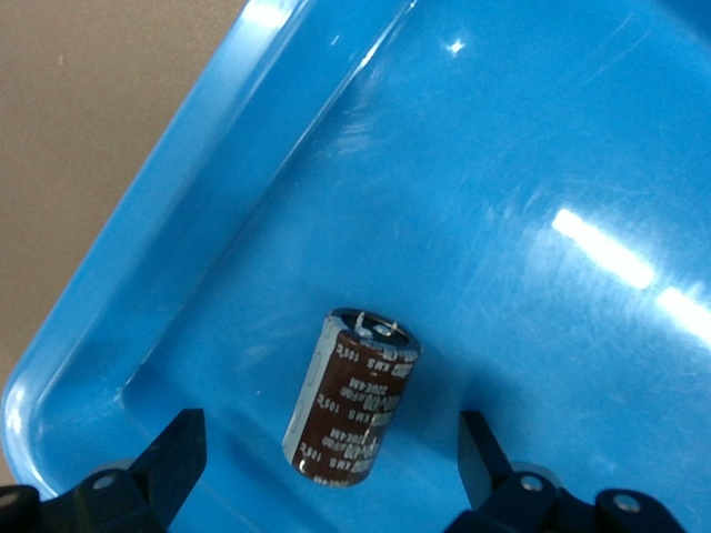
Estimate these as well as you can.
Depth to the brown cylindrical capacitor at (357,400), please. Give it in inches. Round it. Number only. 5
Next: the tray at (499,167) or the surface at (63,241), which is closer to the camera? tray at (499,167)
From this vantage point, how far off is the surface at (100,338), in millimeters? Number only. 134
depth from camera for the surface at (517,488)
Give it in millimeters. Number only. 103
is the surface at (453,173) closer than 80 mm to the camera No
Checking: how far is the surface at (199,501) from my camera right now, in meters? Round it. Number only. 0.16
